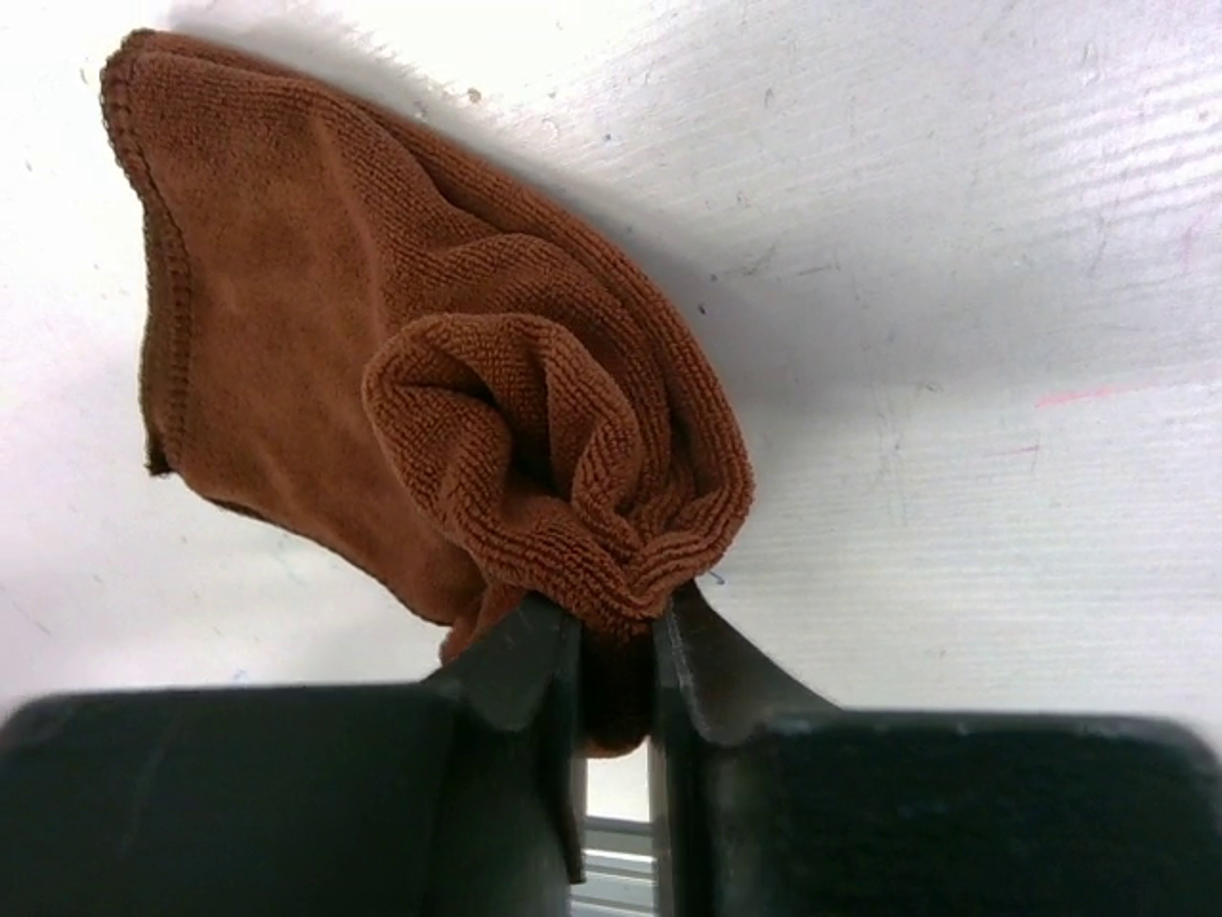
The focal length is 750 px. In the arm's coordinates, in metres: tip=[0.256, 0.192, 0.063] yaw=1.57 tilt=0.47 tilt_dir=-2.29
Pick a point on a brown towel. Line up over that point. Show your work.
Brown towel: pixel (409, 367)
Where the gripper would land: (698, 431)
Offset right in the image ~ -0.036 m
Offset up in the image ~ 0.040 m
Image right, in the arm's axes = (cos(yaw), sin(yaw)) = (cos(1.57), sin(1.57)) = (0.001, 1.000)
Image up, in the arm's axes = (-sin(yaw), cos(yaw)) = (-1.000, 0.001)
Move = offset right * image right + offset up * image up = -0.036 * (0.001, 1.000) + 0.040 * (-1.000, 0.001) = (-0.040, -0.036) m
Goal = tip + move = (0.256, 0.192) + (-0.040, -0.036) = (0.216, 0.156) m
Distance to move = sqrt((-0.040)**2 + (-0.036)**2) = 0.054 m
Lined up before the move (within 0.02 m)? 0.054 >= 0.02, so no
